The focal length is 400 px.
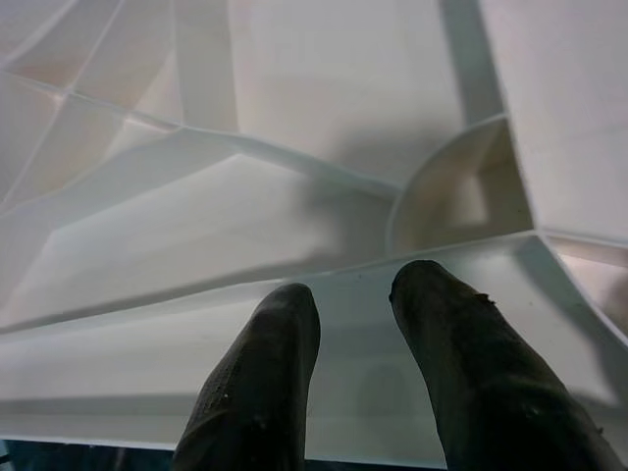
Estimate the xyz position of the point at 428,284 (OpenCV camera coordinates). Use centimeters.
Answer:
(2.3, 1.0, 8.3)

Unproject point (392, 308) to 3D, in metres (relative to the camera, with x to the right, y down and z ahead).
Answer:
(0.019, 0.019, 0.101)

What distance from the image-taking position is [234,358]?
0.217ft

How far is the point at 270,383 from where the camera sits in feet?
0.210

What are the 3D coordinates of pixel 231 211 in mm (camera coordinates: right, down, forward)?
(-41, -11, 187)

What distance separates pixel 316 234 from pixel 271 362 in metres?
0.111

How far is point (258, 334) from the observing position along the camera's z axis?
0.071 meters

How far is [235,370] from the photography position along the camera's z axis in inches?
2.48

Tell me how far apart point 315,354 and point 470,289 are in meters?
0.039

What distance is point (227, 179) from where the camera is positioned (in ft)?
0.589

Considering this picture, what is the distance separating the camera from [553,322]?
0.109m

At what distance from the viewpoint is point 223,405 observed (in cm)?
5.9

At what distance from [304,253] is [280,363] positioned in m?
0.104

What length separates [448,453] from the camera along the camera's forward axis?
6.8cm

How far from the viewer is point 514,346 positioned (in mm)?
65

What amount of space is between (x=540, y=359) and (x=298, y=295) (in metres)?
0.048
